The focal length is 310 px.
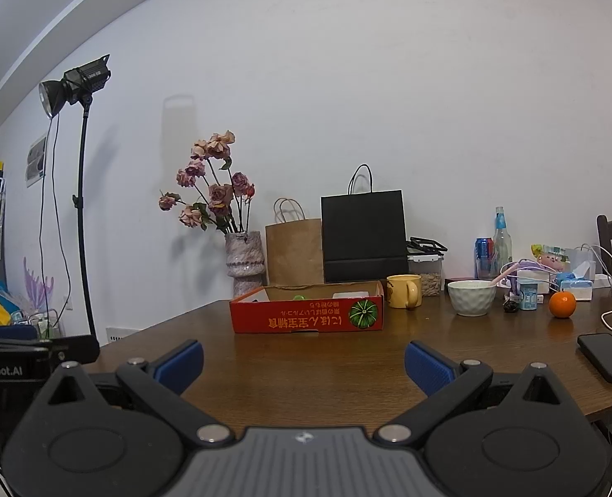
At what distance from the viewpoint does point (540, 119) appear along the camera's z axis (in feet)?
2.726

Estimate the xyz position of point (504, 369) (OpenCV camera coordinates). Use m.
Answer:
(0.272, 0.160, 0.335)

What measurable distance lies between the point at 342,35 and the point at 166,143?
2.850 feet

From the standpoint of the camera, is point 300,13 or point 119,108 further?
point 119,108

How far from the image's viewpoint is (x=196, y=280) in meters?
1.194

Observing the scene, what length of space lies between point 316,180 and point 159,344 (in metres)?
0.731

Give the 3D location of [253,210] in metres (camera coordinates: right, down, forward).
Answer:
(-0.191, -0.139, 1.118)

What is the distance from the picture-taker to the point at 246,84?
1.112 metres

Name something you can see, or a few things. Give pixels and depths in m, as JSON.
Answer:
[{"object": "brown bag", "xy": [294, 250], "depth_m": 1.018}, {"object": "black bag", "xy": [363, 236], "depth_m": 0.913}]

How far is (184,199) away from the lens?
1187 millimetres

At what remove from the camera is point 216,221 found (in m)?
1.015

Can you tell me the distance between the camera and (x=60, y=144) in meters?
1.452

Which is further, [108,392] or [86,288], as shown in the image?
[86,288]

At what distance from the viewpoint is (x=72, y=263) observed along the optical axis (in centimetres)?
141.8

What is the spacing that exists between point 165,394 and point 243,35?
4.780ft

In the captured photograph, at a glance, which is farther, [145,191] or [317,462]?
[145,191]

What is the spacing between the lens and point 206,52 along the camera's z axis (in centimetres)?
115.7

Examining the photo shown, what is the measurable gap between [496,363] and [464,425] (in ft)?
1.334
